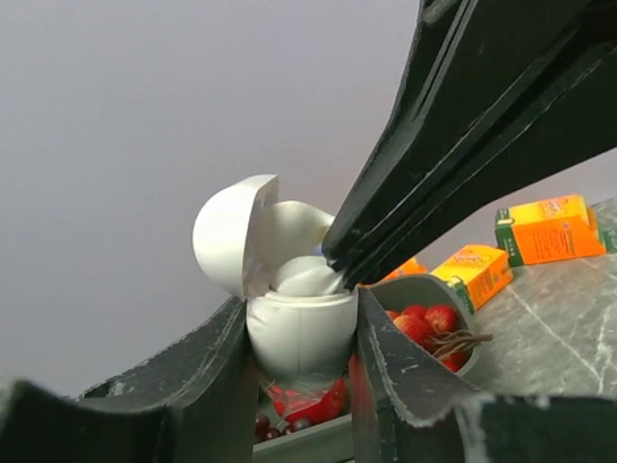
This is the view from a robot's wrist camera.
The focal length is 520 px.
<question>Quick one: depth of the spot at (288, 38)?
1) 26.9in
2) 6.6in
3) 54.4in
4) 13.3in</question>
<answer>1) 26.9in</answer>
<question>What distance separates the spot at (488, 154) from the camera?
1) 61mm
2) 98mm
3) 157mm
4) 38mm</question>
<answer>2) 98mm</answer>
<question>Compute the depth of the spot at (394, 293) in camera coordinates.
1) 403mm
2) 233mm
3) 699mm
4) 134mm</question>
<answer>3) 699mm</answer>
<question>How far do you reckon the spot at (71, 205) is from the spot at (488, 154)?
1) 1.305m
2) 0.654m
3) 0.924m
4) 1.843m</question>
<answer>2) 0.654m</answer>
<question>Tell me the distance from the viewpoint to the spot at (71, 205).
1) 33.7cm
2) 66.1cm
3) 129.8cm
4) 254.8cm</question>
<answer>2) 66.1cm</answer>
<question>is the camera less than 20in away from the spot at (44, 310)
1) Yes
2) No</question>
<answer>2) No</answer>
